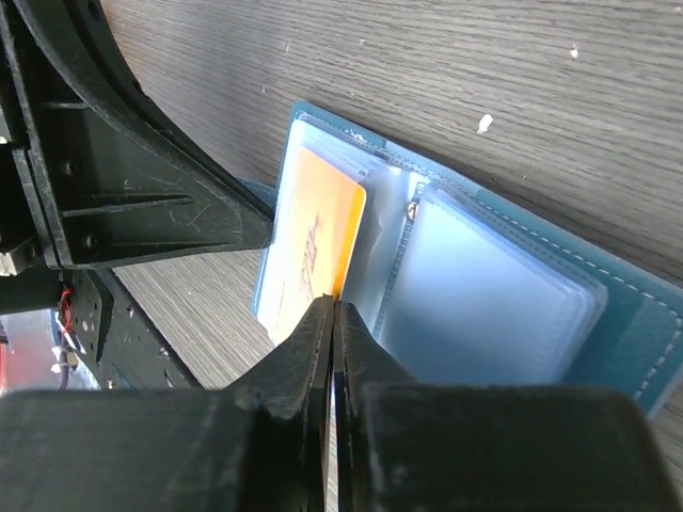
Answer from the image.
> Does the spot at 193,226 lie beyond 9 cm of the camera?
yes
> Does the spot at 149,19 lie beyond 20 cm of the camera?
yes
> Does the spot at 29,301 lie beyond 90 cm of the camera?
no
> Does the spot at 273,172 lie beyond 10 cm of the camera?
yes
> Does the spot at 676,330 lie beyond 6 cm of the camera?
yes
